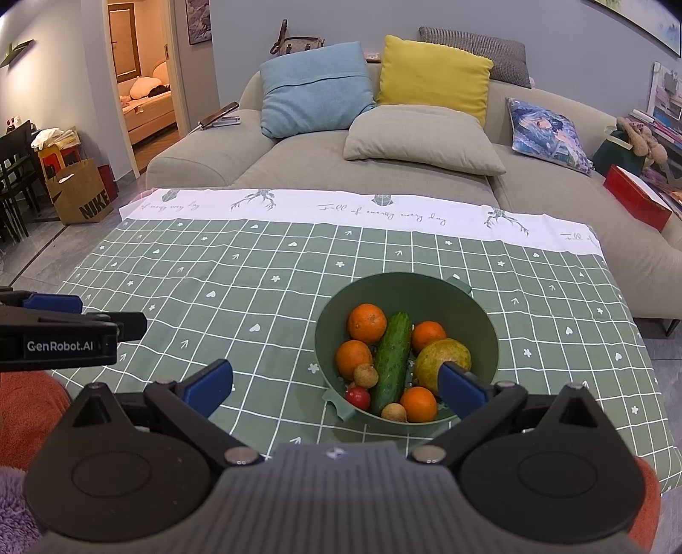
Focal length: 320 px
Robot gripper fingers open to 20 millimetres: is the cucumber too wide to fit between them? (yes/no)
Yes.
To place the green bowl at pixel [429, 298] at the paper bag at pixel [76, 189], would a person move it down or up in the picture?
up
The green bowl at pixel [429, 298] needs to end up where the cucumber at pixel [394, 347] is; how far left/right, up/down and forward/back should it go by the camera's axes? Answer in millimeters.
left: 49 / down: 52 / back: 31
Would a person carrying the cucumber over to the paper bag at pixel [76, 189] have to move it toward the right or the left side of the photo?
left
